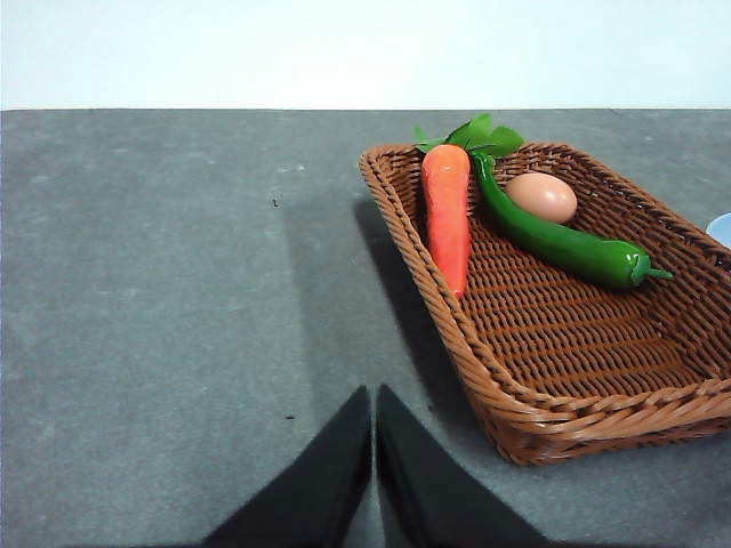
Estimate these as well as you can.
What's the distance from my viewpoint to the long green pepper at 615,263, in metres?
Approximately 0.338 metres.
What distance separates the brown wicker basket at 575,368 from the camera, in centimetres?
Approximately 29.6 centimetres.
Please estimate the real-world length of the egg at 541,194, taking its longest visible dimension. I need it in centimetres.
Approximately 5.7 centimetres.
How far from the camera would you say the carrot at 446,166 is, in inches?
Approximately 15.2 inches.
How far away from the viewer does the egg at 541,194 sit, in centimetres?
Approximately 41.1 centimetres.
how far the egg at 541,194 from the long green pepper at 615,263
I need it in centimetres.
Approximately 9.5 centimetres.
